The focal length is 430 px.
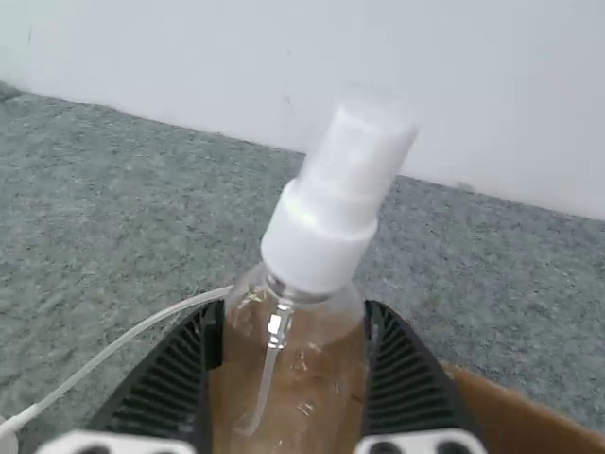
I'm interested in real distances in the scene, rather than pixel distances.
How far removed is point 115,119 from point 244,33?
0.142m

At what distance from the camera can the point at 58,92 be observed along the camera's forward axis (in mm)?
390

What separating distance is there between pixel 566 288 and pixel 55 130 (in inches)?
15.63

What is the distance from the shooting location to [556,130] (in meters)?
0.285

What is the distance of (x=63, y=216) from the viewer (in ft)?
0.924

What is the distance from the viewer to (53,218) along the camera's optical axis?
280 millimetres

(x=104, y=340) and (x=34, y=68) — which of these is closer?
(x=104, y=340)

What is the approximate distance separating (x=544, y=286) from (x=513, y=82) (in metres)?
0.130

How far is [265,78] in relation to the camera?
32.1 centimetres

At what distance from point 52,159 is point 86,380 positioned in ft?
0.641

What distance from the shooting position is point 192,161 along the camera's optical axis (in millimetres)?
335

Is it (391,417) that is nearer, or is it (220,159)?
(391,417)

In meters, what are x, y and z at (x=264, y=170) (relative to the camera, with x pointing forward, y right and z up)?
(0.329, -0.036, 0.044)

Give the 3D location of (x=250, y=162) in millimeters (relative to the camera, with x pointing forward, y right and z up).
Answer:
(335, -47, 52)

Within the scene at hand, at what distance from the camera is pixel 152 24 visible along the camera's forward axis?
317mm

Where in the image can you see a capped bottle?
(288, 388)

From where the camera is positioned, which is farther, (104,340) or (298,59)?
(298,59)

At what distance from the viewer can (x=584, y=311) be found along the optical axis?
0.256 m
